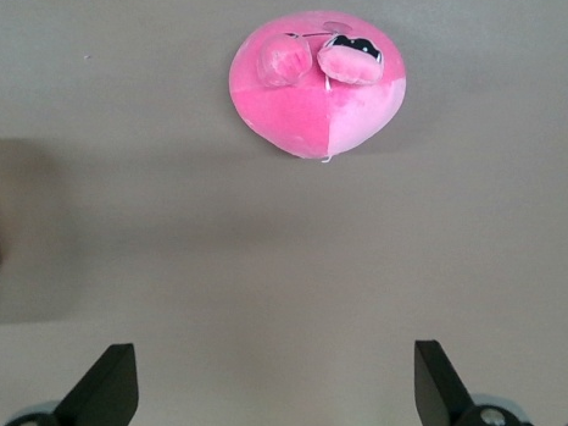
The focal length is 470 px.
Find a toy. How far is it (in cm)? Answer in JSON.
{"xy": [317, 78], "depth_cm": 42.4}
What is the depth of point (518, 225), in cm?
60.3
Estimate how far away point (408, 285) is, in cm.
62.6
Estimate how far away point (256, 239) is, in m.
0.619
